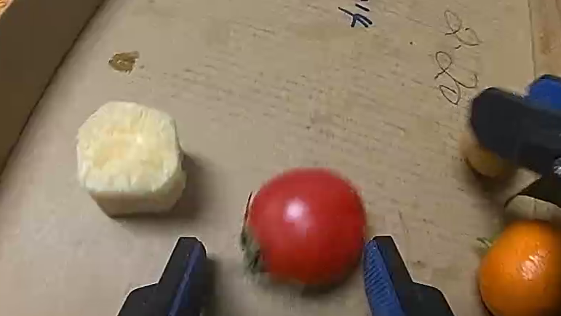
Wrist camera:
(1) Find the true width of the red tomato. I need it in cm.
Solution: ~3.4 cm
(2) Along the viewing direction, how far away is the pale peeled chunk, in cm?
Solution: ~11.6 cm
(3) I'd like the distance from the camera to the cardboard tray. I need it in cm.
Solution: ~13.3 cm
